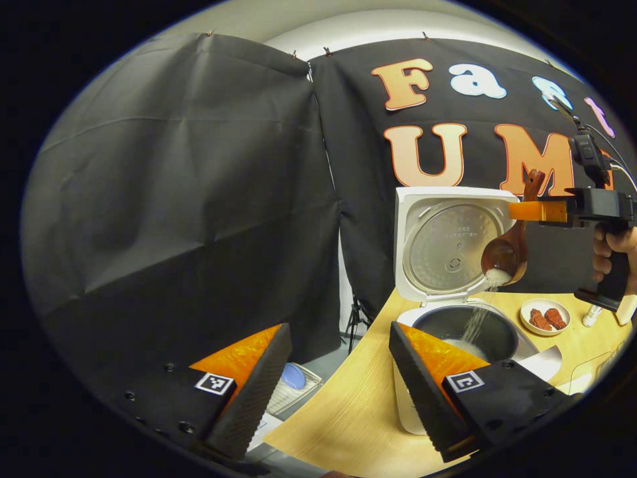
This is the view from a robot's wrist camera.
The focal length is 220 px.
Using depth, how far is the white rice cooker near (423, 318) from the white basket near (290, 394), in metres?

They're about 0.990 m apart.

If I'm looking through this camera, how far away is pixel (306, 331), in metres?

Depth: 0.978 m.

What's the depth to the white rice cooker near (423, 318), in metres?

0.346 m from the camera.

Work out how far pixel (338, 208) is from the camera's viewpoint. [metres]

Roughly 1.095 m.

distance from pixel (318, 257) to pixel (312, 357), in metres?

roughly 0.769 m

camera to the white basket near (290, 394) distance pls
[metres]

About 0.849 m from the camera.

Depth estimate for pixel (318, 257), please. [metres]

Pixel (318, 257) sits about 0.970 m away.

Range to pixel (312, 357), in metres?

About 1.148 m from the camera.

